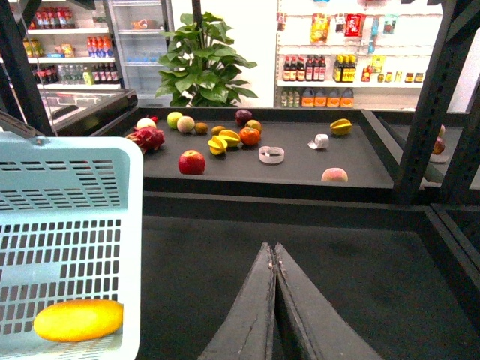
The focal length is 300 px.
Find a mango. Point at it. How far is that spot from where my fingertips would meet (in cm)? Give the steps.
Where the fingertips would meet: at (263, 250), depth ≈ 10.0 cm
Mango: at (79, 320), depth ≈ 40.1 cm
Ahead = object depth - fingertip depth = 40.1 - 10.0 = 30.1 cm
Right of the fingertips ≈ -22.7 cm
Down from the fingertips ≈ 16.3 cm
Total distance = √(ahead² + right² + down²) = √(30.1² + (-22.7)² + 16.3²) = 41.1 cm
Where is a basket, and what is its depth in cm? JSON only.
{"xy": [68, 226], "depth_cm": 52.6}
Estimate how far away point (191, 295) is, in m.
0.61
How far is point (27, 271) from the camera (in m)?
0.48
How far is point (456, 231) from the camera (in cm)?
65.5
